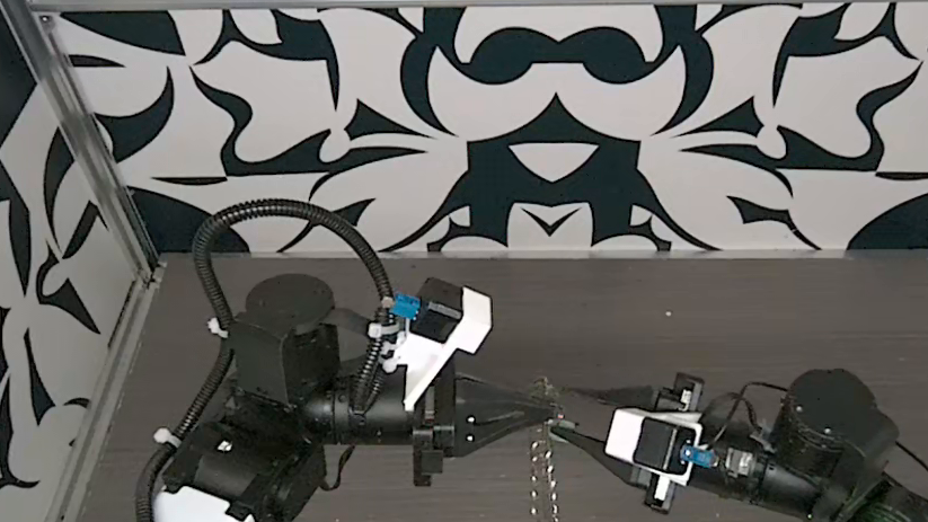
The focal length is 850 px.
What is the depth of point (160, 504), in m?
0.518
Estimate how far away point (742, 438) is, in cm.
60.1
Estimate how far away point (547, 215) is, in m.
1.220
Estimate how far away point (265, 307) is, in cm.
54.9
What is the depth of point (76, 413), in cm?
110.4
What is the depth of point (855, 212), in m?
1.217
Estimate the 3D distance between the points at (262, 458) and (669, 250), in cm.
86.0
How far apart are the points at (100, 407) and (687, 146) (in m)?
0.850
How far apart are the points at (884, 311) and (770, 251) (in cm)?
18.1
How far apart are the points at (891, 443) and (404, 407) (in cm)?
31.7
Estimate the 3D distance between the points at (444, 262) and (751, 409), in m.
0.728
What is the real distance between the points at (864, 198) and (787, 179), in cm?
11.8
